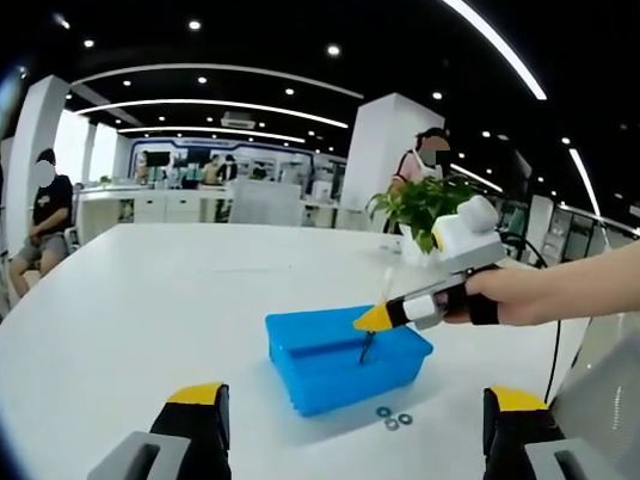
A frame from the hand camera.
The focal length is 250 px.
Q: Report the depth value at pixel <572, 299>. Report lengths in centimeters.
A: 13.0 cm
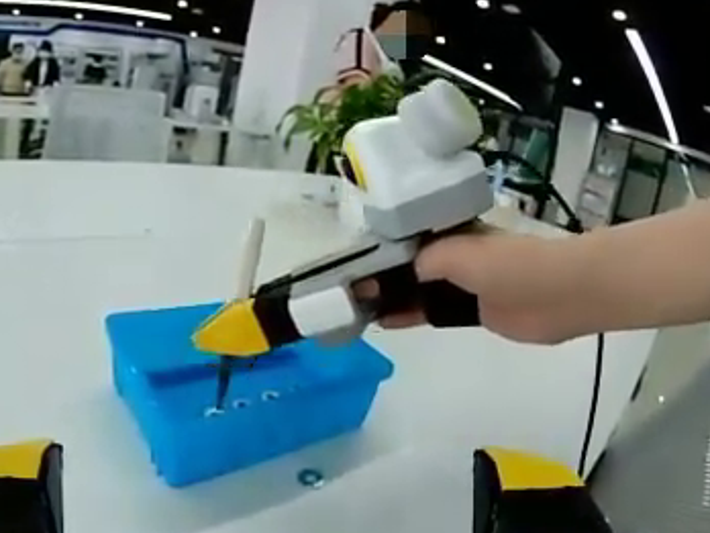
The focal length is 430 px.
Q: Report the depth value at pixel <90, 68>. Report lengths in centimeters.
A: 377.5 cm
